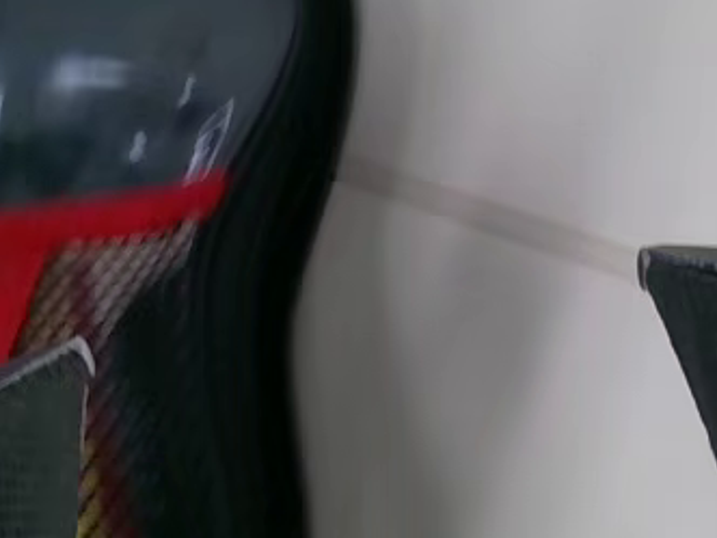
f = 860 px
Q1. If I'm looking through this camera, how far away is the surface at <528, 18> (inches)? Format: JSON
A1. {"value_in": 10.1}

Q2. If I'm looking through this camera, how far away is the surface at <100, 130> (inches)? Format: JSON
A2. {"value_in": 8.8}

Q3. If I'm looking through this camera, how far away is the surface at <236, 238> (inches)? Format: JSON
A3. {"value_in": 8.5}

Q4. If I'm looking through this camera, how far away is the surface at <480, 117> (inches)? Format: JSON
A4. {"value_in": 9.7}

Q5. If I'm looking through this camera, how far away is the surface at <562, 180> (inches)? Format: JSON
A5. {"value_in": 9.4}

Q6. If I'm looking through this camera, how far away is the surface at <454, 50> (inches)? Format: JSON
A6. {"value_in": 9.9}

